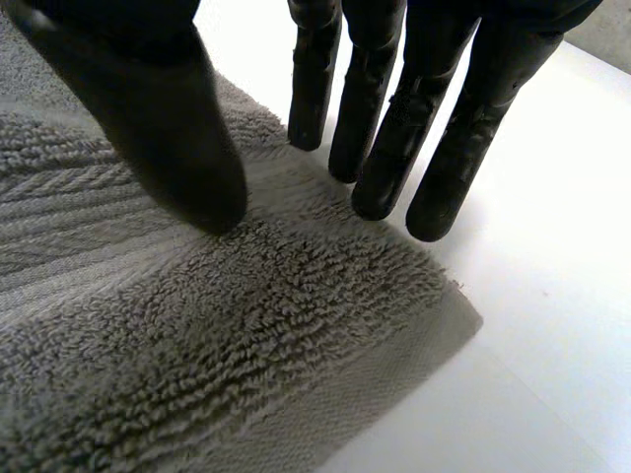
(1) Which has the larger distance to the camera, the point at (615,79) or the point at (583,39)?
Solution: The point at (583,39).
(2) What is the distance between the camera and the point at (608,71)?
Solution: 449 millimeters.
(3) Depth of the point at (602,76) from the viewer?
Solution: 424 millimeters.
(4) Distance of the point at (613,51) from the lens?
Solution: 485 millimeters.
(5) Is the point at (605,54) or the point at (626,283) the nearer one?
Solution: The point at (626,283).
